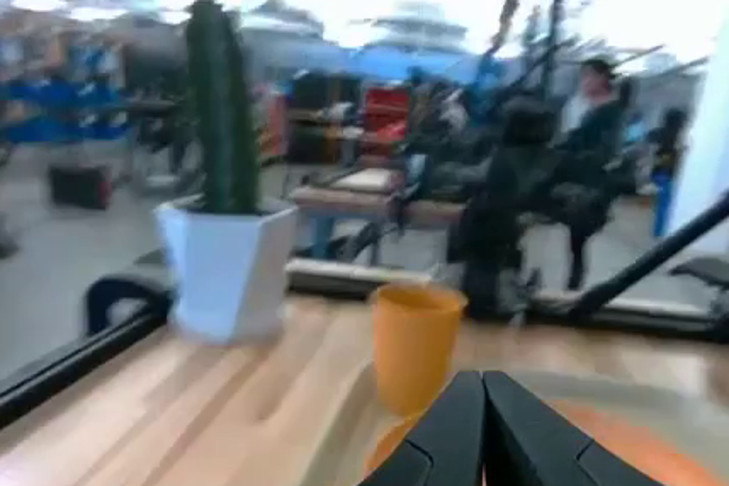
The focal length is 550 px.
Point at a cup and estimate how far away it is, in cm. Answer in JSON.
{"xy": [403, 316], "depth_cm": 42.7}
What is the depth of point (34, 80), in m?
4.462
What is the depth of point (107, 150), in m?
4.932
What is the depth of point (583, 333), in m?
0.757
